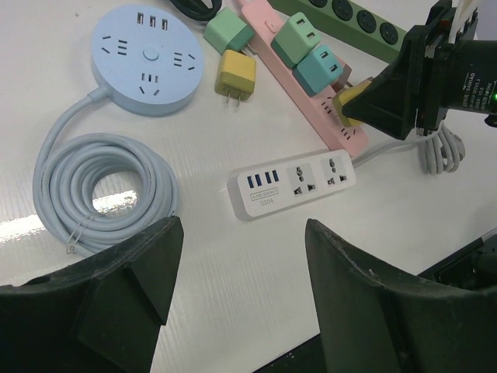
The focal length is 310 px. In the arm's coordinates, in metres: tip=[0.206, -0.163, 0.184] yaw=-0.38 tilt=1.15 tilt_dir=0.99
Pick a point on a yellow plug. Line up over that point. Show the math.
Yellow plug: pixel (235, 81)
Spot straight below the gripper: (176, 238)
Gap right in the image ~ 0.048 m
Gap up in the image ~ 0.172 m
Image right, in the arm's axes = (cos(yaw), sin(yaw)) = (cos(-0.38), sin(-0.38)) = (0.929, -0.371)
Image up, in the arm's axes = (-sin(yaw), cos(yaw)) = (0.371, 0.929)
Move = gap right * image right + gap up * image up = 0.048 * (0.929, -0.371) + 0.172 * (0.371, 0.929) = (0.108, 0.142) m
Target = tip + move = (0.206, -0.163) + (0.108, 0.142) = (0.314, -0.021) m
Length of the move = sqrt(0.108**2 + 0.142**2) = 0.178 m
Lined up before the move (within 0.02 m)? 0.178 >= 0.02, so no
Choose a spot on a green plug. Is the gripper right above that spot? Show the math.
Green plug: pixel (227, 33)
Spot straight below the gripper: (176, 238)
Gap right in the image ~ 0.035 m
Gap up in the image ~ 0.230 m
Image right, in the arm's axes = (cos(yaw), sin(yaw)) = (cos(-0.38), sin(-0.38)) = (0.929, -0.371)
Image up, in the arm's axes = (-sin(yaw), cos(yaw)) = (0.371, 0.929)
Move = gap right * image right + gap up * image up = 0.035 * (0.929, -0.371) + 0.230 * (0.371, 0.929) = (0.118, 0.201) m
Target = tip + move = (0.206, -0.163) + (0.118, 0.201) = (0.324, 0.038) m
Length of the move = sqrt(0.118**2 + 0.201**2) = 0.233 m
Lined up (within 0.02 m)? 0.233 >= 0.02, so no
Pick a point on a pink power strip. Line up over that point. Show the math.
Pink power strip: pixel (259, 15)
Spot straight below the gripper: (176, 238)
Gap right in the image ~ 0.075 m
Gap up in the image ~ 0.267 m
Image right, in the arm's axes = (cos(yaw), sin(yaw)) = (cos(-0.38), sin(-0.38)) = (0.929, -0.371)
Image up, in the arm's axes = (-sin(yaw), cos(yaw)) = (0.371, 0.929)
Move = gap right * image right + gap up * image up = 0.075 * (0.929, -0.371) + 0.267 * (0.371, 0.929) = (0.169, 0.220) m
Target = tip + move = (0.206, -0.163) + (0.169, 0.220) = (0.375, 0.057) m
Length of the move = sqrt(0.169**2 + 0.220**2) = 0.277 m
Lined up before the move (within 0.02 m)? 0.277 >= 0.02, so no
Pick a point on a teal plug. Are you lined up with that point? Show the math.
Teal plug: pixel (320, 69)
Spot straight below the gripper: (176, 238)
Gap right in the image ~ 0.132 m
Gap up in the image ~ 0.185 m
Image right, in the arm's axes = (cos(yaw), sin(yaw)) = (cos(-0.38), sin(-0.38)) = (0.929, -0.371)
Image up, in the arm's axes = (-sin(yaw), cos(yaw)) = (0.371, 0.929)
Move = gap right * image right + gap up * image up = 0.132 * (0.929, -0.371) + 0.185 * (0.371, 0.929) = (0.191, 0.123) m
Target = tip + move = (0.206, -0.163) + (0.191, 0.123) = (0.397, -0.040) m
Length of the move = sqrt(0.191**2 + 0.123**2) = 0.227 m
Lined up (within 0.02 m)? 0.227 >= 0.02, so no
